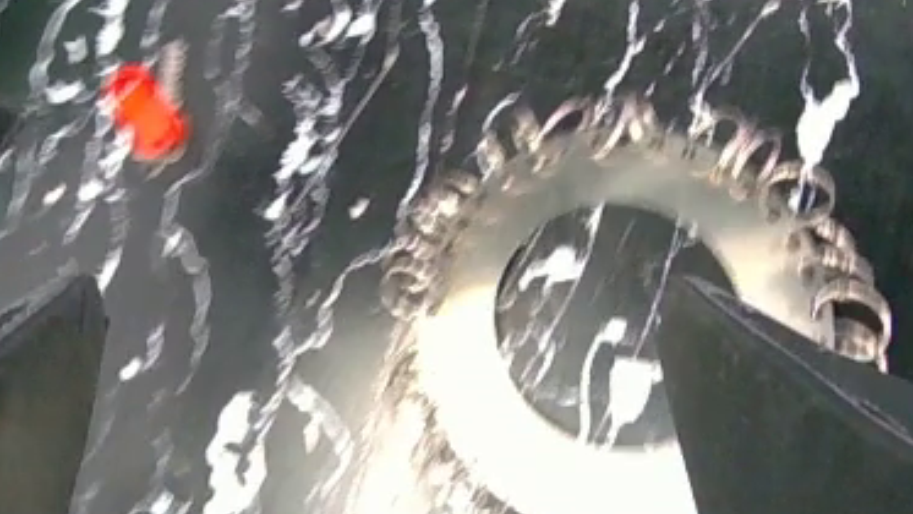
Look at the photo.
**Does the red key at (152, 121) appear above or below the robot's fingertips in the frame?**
Above.

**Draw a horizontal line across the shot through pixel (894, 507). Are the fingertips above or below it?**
Above.

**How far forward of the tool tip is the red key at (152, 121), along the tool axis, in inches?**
8.0 in.

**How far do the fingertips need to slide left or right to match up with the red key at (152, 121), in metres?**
Left 0.100 m.

